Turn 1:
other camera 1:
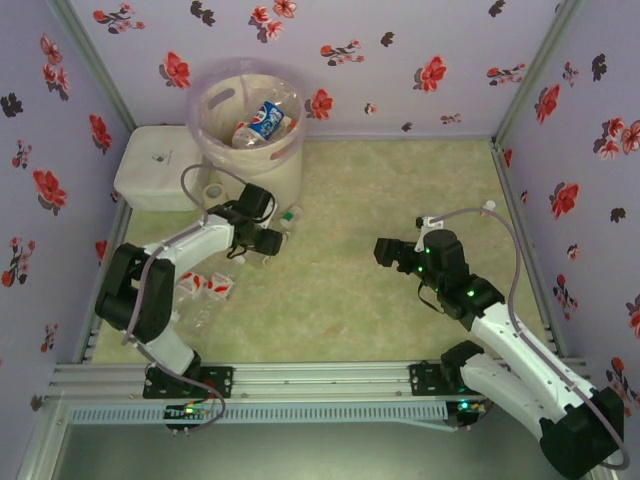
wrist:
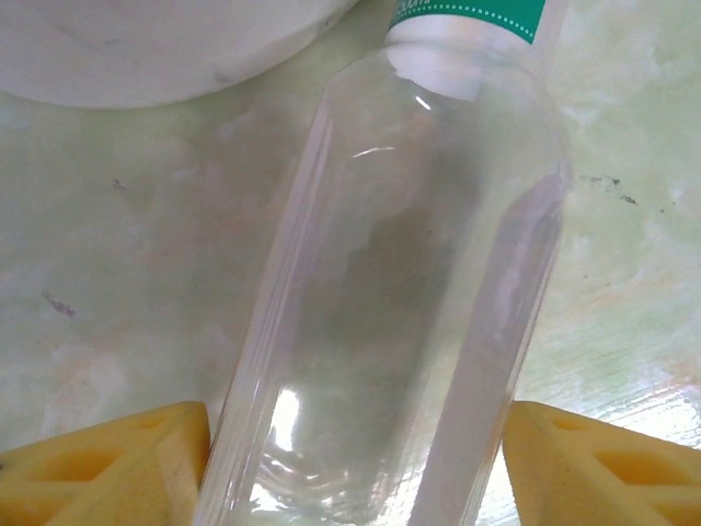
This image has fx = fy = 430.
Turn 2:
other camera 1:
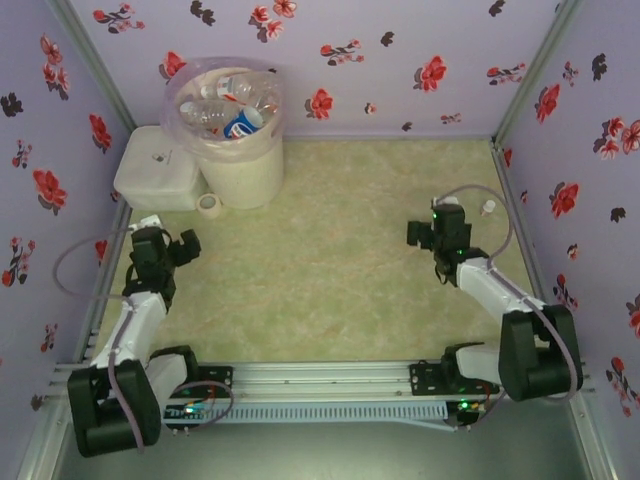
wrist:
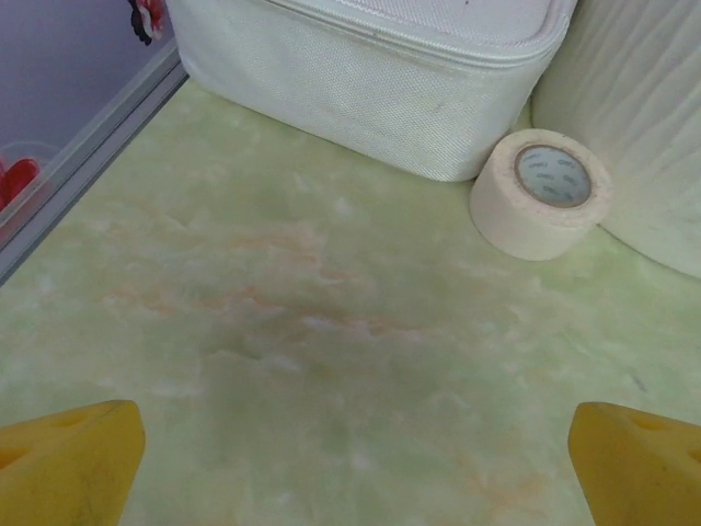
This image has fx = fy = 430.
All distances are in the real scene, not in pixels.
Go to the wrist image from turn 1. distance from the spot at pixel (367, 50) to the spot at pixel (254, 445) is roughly 5 inches
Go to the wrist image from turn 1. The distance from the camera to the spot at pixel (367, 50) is 5 inches.
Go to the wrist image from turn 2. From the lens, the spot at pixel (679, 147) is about 8 inches away.
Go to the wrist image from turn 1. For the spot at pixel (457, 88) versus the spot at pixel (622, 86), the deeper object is the spot at pixel (622, 86).
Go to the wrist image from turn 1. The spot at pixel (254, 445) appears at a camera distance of 6 inches.
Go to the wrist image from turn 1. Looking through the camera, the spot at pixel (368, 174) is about 5 inches away.
